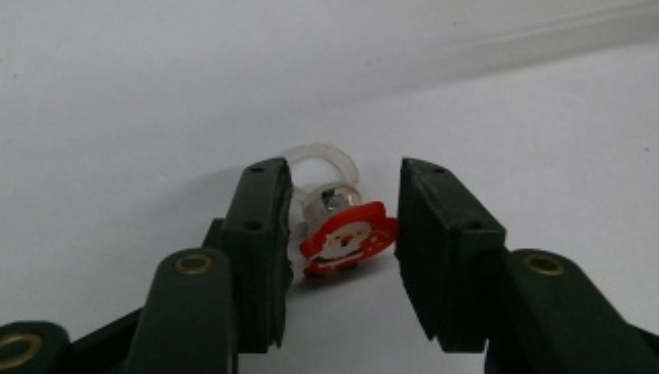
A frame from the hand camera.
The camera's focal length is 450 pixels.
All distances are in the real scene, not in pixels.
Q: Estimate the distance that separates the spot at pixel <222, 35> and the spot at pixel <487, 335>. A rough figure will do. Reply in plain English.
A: approx 10 centimetres
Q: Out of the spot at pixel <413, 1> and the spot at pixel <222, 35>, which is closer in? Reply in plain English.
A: That's the spot at pixel <222, 35>.
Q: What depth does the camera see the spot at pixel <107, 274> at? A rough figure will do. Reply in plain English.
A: 10 centimetres, roughly.
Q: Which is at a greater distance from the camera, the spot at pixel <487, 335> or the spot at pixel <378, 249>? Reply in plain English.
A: The spot at pixel <378, 249> is more distant.
